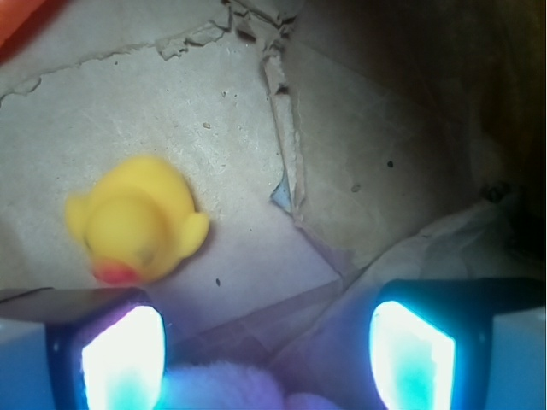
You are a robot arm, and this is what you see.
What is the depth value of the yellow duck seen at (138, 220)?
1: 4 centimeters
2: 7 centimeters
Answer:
2
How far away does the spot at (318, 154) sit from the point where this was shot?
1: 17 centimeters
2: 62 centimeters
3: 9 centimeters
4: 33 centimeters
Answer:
3
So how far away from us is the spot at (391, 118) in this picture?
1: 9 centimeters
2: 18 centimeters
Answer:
1
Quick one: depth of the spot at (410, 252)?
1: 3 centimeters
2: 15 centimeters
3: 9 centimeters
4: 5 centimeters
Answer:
3
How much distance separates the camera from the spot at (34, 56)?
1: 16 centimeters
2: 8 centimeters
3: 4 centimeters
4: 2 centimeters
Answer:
2
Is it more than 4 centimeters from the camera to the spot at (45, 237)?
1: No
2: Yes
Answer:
2
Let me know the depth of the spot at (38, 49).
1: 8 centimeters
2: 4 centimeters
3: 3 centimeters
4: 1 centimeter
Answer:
1
